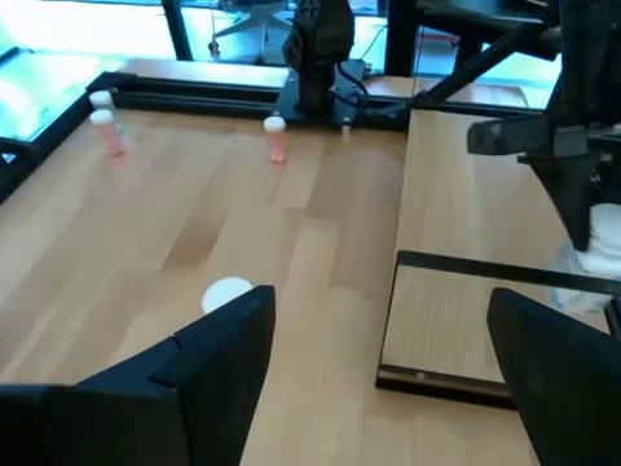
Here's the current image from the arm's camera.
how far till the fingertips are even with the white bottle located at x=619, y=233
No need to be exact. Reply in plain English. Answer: In the gripper's forward direction, the gap from the tips to the white bottle located at x=619, y=233 measures 0.17 meters.
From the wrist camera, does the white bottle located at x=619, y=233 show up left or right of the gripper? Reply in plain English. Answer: In the photo, the white bottle located at x=619, y=233 is found to the right of the gripper.
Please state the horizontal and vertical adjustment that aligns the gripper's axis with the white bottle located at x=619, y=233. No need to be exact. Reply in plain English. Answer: To center the white bottle located at x=619, y=233 on the tool axis, the gripper moves 0.18 meters to the right and 0.04 meters down.
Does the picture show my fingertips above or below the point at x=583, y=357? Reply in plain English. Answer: In the picture, the fingertips are above the point at x=583, y=357.
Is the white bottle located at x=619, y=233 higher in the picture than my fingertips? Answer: Yes.
